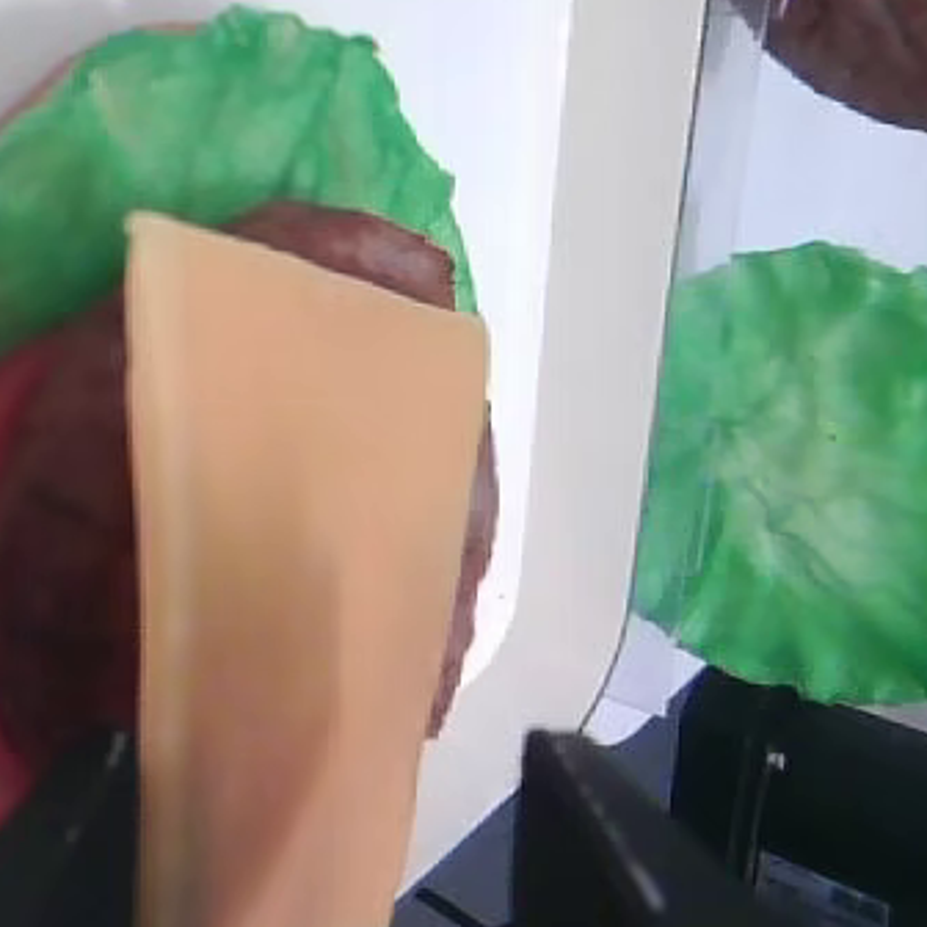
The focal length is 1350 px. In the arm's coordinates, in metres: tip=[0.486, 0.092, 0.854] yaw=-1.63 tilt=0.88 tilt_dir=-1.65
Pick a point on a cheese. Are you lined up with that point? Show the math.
Cheese: pixel (285, 699)
Going straight down, the gripper lands at: (251, 741)
Gap right in the picture ≈ 0.007 m
Gap up in the picture ≈ 0.000 m
Picture right, in the arm's axes = (cos(yaw), sin(yaw)) = (cos(-1.63), sin(-1.63)) = (-0.059, -0.998)
Picture up, in the arm's axes = (-sin(yaw), cos(yaw)) = (0.998, -0.059)
Move = gap right × picture right + gap up × picture up = 0.007 × (-0.059, -0.998) + 0.000 × (0.998, -0.059) = (0.000, -0.007) m
Target = tip + move = (0.486, 0.092) + (0.000, -0.007) = (0.486, 0.085) m
Length of the move = √(0.000² + (-0.007)²) = 0.007 m
Lined up (within 0.02 m)? 0.007 < 0.02, so yes
